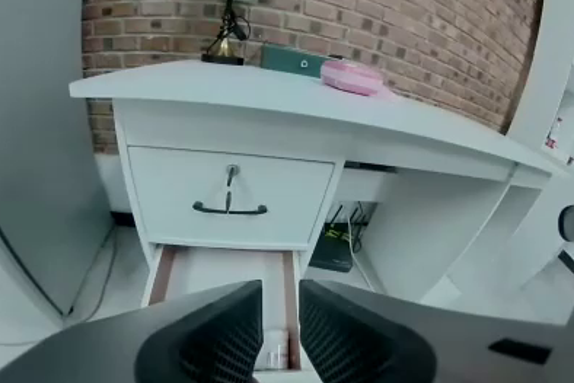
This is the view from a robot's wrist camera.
How long is the drawer at pixel (182, 187)? (Unit: cm) Tell me briefly.
Best guess, 31.9cm.
